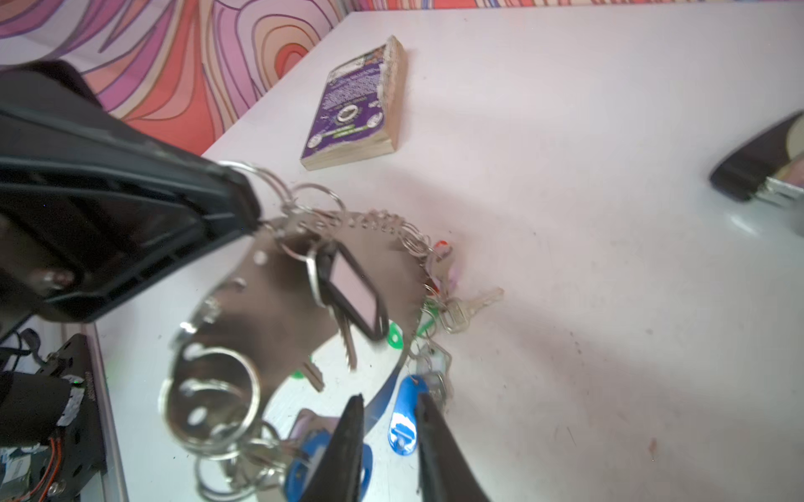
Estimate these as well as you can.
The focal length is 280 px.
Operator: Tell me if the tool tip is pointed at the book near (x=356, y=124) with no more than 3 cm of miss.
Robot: No.
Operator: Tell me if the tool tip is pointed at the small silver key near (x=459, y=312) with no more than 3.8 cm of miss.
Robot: No.
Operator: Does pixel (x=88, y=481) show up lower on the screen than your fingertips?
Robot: Yes.
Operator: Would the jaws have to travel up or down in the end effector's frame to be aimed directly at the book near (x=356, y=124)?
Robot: For pointing at the book near (x=356, y=124), the required vertical shift in the tool frame is up.
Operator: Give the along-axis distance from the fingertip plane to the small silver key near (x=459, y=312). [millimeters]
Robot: Looking down the gripper's axis, the fingertips are behind the small silver key near (x=459, y=312) by 118 mm.
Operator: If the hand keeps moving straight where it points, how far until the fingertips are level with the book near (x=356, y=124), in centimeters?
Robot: Moving straight along its axis, the tool tip reaches the level of the book near (x=356, y=124) after 33 cm.
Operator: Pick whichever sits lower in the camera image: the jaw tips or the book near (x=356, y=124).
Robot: The jaw tips are lower in the camera image.
